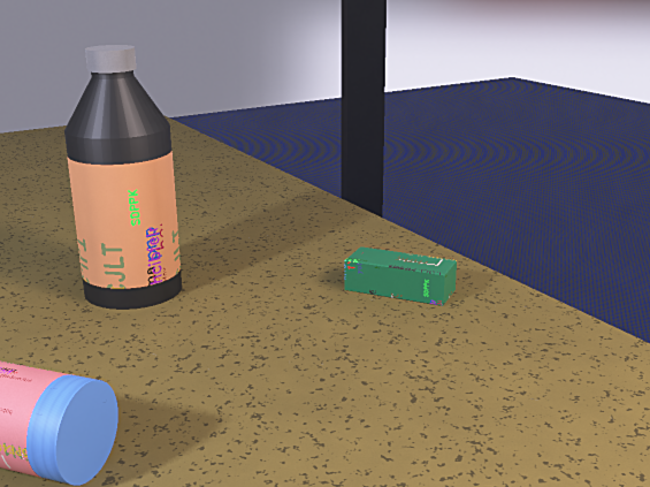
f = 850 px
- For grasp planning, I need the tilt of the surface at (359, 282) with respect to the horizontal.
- 90 deg.
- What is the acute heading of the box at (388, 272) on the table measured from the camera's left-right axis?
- 24 deg.
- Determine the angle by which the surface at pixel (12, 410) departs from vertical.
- 43 deg.
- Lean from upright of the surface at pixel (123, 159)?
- 0 deg.
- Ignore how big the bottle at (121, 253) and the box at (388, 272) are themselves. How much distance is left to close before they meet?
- 4.4 in.
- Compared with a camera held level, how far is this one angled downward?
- 20 deg.
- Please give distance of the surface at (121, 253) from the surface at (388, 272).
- 6.8 in.
